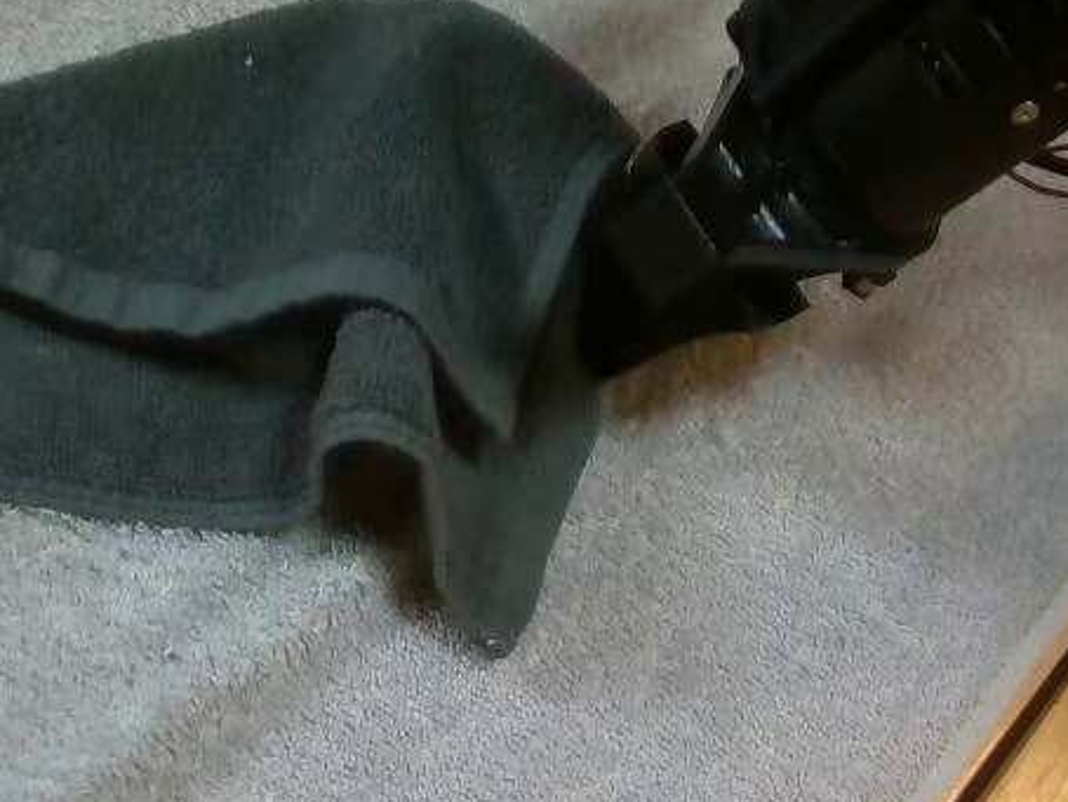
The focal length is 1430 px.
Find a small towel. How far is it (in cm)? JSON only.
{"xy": [130, 283], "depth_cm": 33.8}
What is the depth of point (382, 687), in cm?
32.9
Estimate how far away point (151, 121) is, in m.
0.34
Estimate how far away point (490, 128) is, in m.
0.34
